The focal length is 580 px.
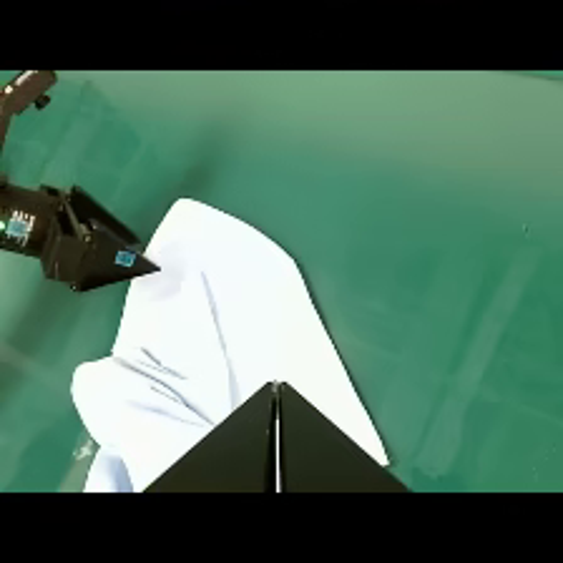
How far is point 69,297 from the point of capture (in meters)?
0.64

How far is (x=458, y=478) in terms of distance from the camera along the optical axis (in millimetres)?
460

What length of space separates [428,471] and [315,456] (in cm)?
39.1

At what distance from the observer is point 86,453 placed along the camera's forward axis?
22.84 inches

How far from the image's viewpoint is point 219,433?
0.13 m

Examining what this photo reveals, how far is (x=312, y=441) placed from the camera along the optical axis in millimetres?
126

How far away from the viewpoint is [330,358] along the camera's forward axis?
1.685 ft

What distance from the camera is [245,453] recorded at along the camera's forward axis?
0.390ft

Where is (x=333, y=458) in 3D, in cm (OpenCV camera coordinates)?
(1.8, 3.0, 11.7)

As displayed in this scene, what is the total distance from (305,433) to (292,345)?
0.40 meters

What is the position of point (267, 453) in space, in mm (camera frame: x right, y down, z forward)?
(5, 30, 123)

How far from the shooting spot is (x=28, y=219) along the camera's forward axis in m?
0.50

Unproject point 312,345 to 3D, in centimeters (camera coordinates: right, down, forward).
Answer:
(6.2, 3.0, 52.1)

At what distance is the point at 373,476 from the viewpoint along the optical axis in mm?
110
